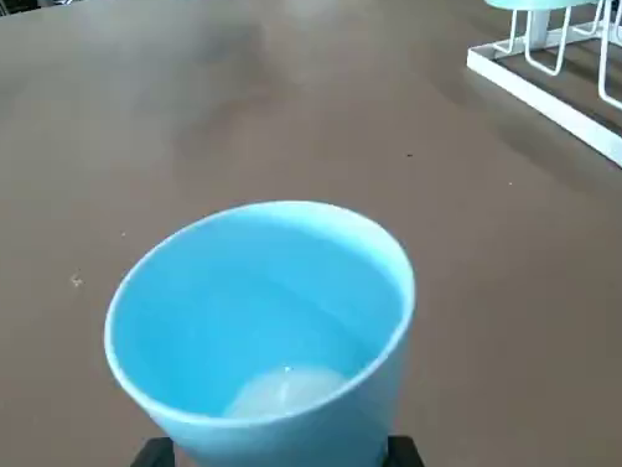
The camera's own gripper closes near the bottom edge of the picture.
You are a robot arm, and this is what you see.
The alignment correction needed for the blue ceramic cup at (265, 290) in the gripper's frame is 0.6cm to the left and 5.0cm up.
Along the tool axis, the blue ceramic cup at (265, 290) sits beyond the tool tip by 1.2cm.
